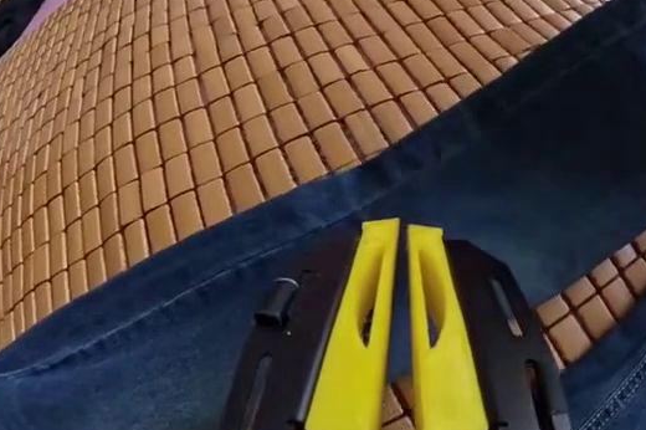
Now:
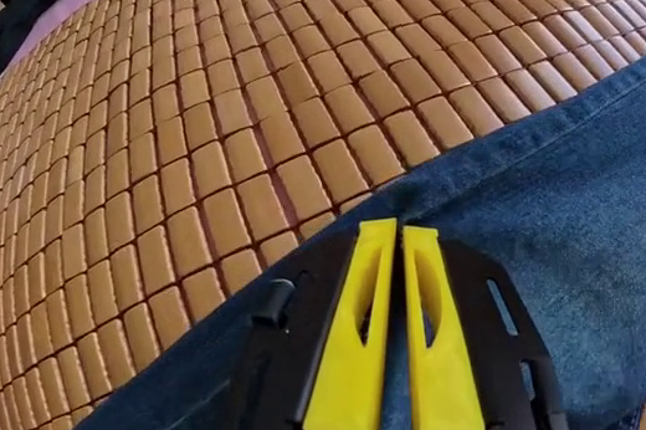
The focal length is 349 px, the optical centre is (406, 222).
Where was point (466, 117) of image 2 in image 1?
[325, 39]
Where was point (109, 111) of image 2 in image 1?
[103, 56]
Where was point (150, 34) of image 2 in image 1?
[135, 6]
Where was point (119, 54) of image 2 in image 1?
[112, 20]
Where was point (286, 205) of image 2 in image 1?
[202, 96]
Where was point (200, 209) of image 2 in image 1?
[153, 104]
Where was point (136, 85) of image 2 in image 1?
[122, 39]
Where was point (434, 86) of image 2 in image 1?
[309, 23]
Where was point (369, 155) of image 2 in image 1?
[257, 65]
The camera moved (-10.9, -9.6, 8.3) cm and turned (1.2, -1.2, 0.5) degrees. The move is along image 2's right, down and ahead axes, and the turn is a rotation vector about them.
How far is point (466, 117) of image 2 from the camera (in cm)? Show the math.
Match in image 1: (325, 39)
Lens distortion: too large to triangulate
Depth by eye ≈ 21.6 cm
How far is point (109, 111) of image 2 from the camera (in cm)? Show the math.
Match in image 1: (103, 56)
Lens distortion: too large to triangulate
Depth by eye ≈ 22.7 cm
